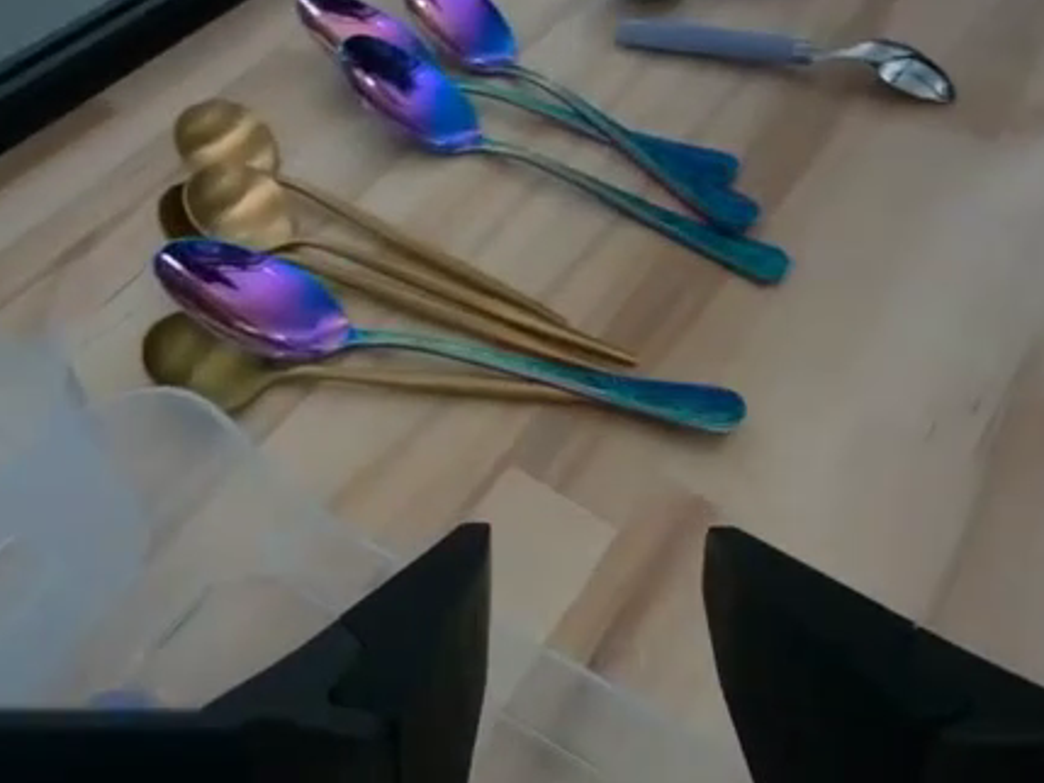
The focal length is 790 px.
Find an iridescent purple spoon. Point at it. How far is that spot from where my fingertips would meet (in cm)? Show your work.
Where the fingertips would meet: pixel (611, 570), depth ≈ 11.0 cm
Iridescent purple spoon: pixel (405, 88), depth ≈ 32.0 cm
Forward = object depth - fingertip depth = 32.0 - 11.0 = 21.0 cm
Right of the fingertips ≈ -6.4 cm
Down from the fingertips ≈ -16.0 cm
Straight-line distance = √(forward² + right² + down²) = √(21.0² + (-6.4)² + (-16.0)²) = 27.2 cm
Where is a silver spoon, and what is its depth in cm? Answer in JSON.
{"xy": [904, 69], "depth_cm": 38.0}
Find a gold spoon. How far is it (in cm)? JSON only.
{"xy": [222, 134], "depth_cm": 31.0}
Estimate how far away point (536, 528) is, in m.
0.25
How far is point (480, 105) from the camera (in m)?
0.35
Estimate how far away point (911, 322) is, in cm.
30.6
